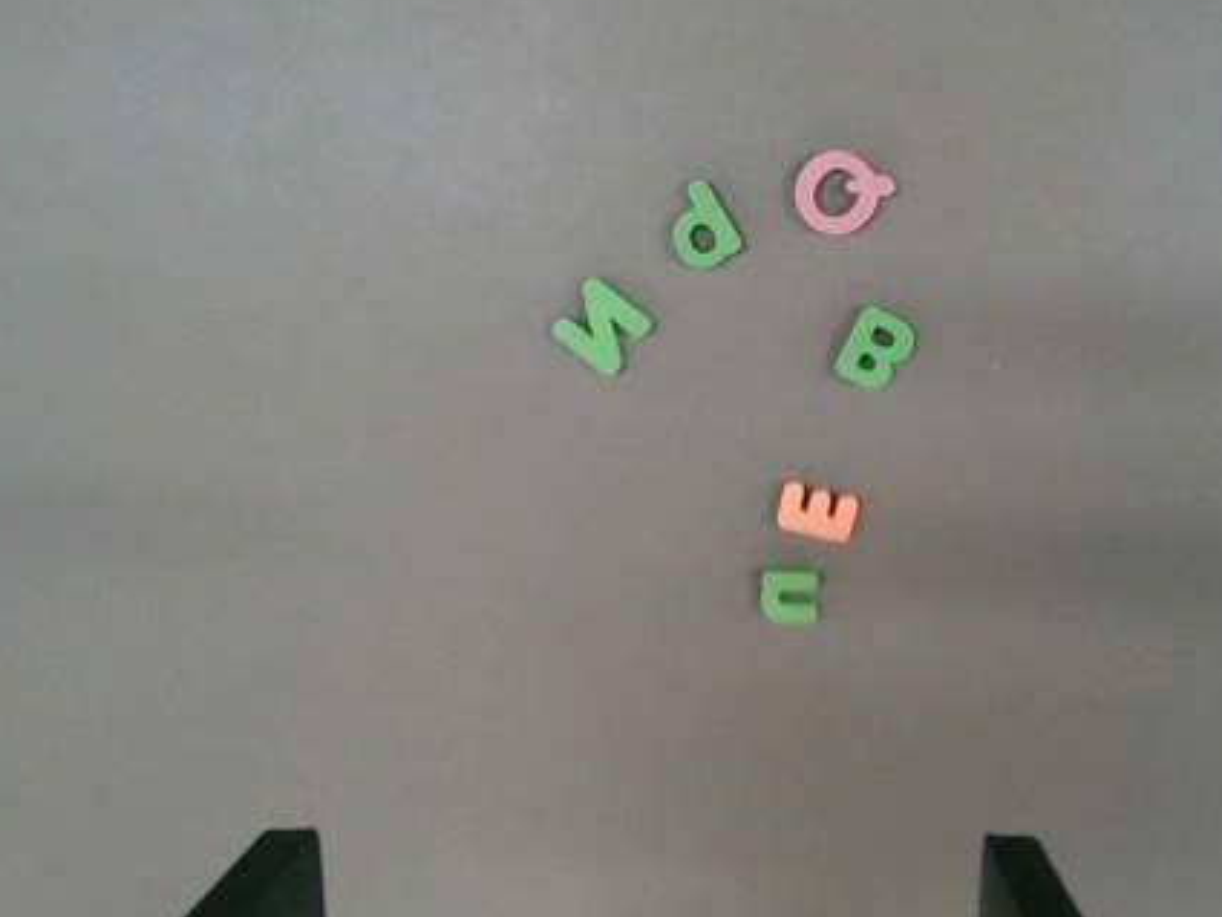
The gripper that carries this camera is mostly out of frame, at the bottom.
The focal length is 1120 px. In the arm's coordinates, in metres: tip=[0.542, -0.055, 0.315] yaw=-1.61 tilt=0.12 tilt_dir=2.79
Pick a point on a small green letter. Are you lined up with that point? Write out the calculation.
Small green letter: at (880, 338)
Going straight down, the gripper lands at: (725, 468)
Gap right in the image ≈ 0.065 m
Gap up in the image ≈ 0.055 m
Image right, in the arm's axes = (cos(yaw), sin(yaw)) = (cos(-1.61), sin(-1.61)) = (-0.039, -0.999)
Image up, in the arm's axes = (-sin(yaw), cos(yaw)) = (0.999, -0.039)
Move = gap right × image right + gap up × image up = 0.065 × (-0.039, -0.999) + 0.055 × (0.999, -0.039) = (0.052, -0.067) m
Target = tip + move = (0.542, -0.055) + (0.052, -0.067) = (0.594, -0.122) m
Length of the move = √(0.052² + (-0.067)²) = 0.085 m
Lined up (within 0.02 m)? 0.085 ≥ 0.02, so no
